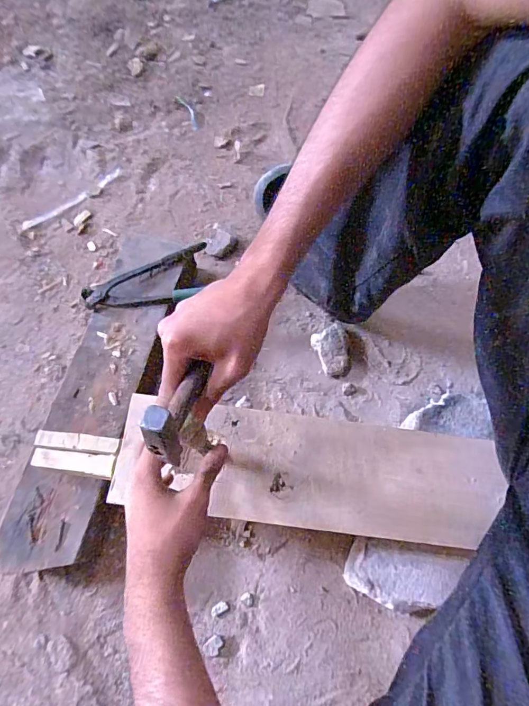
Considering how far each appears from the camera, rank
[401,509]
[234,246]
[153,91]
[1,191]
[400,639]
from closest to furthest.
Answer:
[401,509], [400,639], [234,246], [1,191], [153,91]

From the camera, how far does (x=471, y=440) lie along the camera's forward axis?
1.798 ft

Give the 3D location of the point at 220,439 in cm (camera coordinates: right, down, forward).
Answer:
(-5.6, 11.0, 53.6)

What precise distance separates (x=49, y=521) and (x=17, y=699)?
0.745 ft

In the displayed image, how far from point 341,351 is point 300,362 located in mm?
74

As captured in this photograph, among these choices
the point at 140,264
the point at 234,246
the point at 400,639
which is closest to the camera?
the point at 400,639

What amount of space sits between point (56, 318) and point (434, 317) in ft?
2.236

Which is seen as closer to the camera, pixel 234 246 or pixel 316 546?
pixel 316 546

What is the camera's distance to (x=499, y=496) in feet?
1.725

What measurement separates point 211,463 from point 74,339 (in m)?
0.471

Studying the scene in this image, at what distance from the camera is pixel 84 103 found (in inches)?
37.20

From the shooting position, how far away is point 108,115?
93.8 centimetres

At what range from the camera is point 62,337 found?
29.03 inches

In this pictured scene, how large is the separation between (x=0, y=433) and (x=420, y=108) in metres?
0.726

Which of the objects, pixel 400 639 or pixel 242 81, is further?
pixel 242 81

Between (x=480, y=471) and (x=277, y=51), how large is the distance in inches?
40.18

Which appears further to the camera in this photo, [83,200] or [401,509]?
[83,200]

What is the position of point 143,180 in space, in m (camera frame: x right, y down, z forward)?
(-0.252, -0.358, 0.867)

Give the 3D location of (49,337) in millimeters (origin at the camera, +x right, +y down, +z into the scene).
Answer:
(-380, -28, 739)

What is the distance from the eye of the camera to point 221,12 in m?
1.051

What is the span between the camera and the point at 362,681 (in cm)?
56.5

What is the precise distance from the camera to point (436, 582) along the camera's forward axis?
537 mm

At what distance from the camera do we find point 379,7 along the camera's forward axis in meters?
1.035
